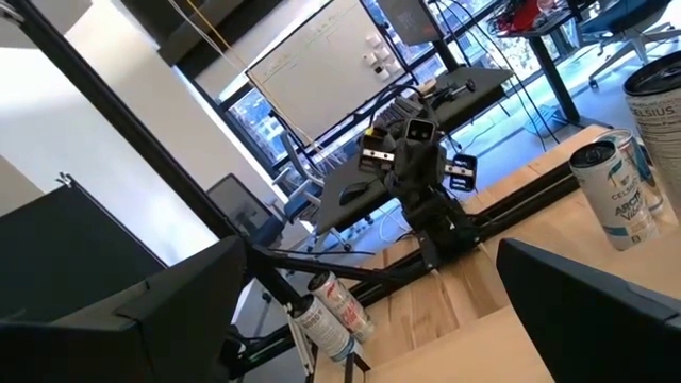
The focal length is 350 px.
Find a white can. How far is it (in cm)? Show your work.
Location: (313, 317)
Edges: (312, 340), (334, 318)
Span in pixels = sqrt((334 - 312)^2 + (340 - 318)^2) = 31 px
Actual span ≈ 5.7 cm
Depth = focal length * actual span / span in pixels = 350 * 5.7 / 31 = 64.4 cm
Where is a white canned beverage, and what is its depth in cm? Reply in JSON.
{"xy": [653, 84], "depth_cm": 23.4}
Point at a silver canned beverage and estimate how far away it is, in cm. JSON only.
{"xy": [618, 136], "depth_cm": 48.3}
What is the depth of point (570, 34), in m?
2.90
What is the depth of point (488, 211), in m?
0.75
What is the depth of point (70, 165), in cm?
257.9
